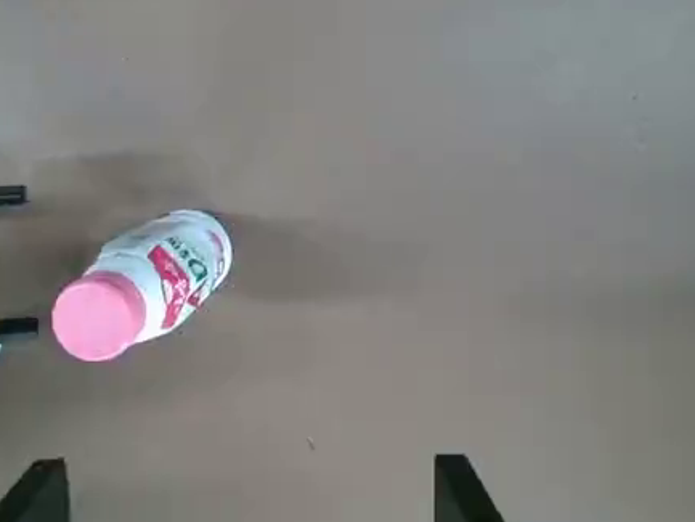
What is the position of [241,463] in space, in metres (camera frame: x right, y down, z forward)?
(-0.087, 0.166, 0.507)

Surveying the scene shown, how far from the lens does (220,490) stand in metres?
0.512

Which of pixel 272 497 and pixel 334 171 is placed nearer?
pixel 334 171

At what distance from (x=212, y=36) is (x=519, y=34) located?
0.724 ft

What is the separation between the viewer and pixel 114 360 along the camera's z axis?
1.607ft

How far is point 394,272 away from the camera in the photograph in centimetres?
47.9

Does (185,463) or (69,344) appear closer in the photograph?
(69,344)

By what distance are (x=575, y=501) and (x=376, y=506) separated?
0.518 feet

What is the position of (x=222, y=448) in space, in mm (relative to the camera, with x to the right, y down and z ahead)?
(-103, 154, 505)

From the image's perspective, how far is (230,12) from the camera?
0.442 meters

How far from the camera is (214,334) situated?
0.487m

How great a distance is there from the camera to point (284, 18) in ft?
1.455

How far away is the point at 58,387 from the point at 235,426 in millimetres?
149

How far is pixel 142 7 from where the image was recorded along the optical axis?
0.440 metres

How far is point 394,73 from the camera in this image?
45.2cm

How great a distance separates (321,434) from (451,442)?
0.103 m

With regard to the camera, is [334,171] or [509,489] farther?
[509,489]

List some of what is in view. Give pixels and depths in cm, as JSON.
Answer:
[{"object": "pink cap", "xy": [97, 317], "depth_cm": 27.7}]
